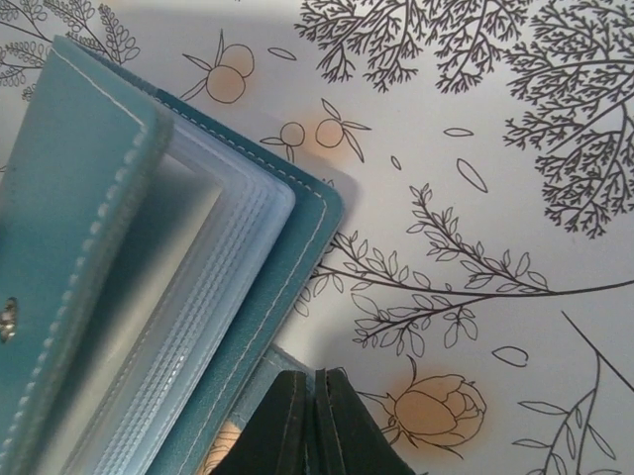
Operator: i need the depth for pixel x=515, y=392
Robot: 8.9 centimetres
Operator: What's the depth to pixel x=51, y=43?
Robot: 12.0 centimetres
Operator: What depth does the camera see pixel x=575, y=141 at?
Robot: 8.5 centimetres
